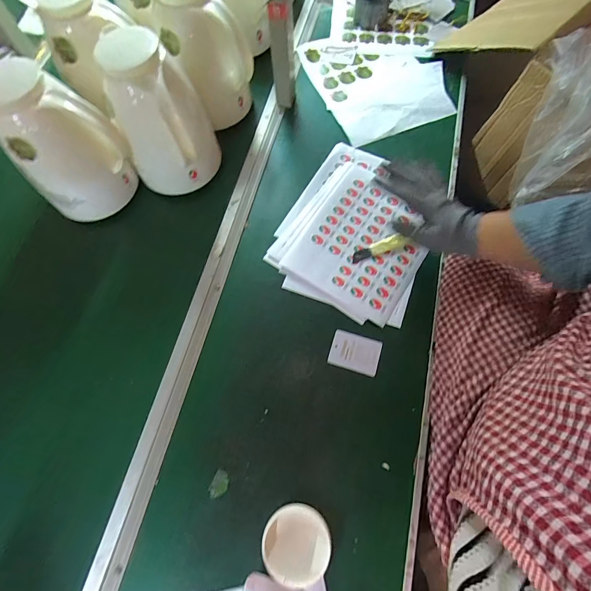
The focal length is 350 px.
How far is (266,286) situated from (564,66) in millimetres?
580

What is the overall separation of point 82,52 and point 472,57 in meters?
0.706

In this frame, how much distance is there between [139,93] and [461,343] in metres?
0.535

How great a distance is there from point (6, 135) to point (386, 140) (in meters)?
0.600

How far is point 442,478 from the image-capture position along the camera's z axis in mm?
413

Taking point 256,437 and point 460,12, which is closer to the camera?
point 256,437

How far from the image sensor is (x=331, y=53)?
785 millimetres

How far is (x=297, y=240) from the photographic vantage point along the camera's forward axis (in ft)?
1.885

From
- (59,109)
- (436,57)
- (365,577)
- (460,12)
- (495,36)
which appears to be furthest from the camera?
(460,12)

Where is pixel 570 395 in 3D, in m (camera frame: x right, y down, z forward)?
(0.183, 0.067, 0.236)

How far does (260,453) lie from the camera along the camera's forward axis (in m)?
0.470

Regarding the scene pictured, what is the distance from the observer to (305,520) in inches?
16.98

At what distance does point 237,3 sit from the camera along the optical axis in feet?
2.270

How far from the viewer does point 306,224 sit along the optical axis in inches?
23.10

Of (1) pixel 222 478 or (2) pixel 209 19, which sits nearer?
(1) pixel 222 478

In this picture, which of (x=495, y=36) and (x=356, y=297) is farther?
(x=495, y=36)

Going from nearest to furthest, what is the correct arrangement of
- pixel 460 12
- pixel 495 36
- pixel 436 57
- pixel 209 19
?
pixel 209 19 < pixel 495 36 < pixel 436 57 < pixel 460 12

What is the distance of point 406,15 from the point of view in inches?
34.12

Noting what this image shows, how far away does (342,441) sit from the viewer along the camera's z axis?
1.566 ft

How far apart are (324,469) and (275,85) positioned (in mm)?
667

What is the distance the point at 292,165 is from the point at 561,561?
0.656 m

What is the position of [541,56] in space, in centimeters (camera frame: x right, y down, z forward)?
(40.6, -39.5, 58.6)

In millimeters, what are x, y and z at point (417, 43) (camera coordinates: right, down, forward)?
(279, -579, 814)
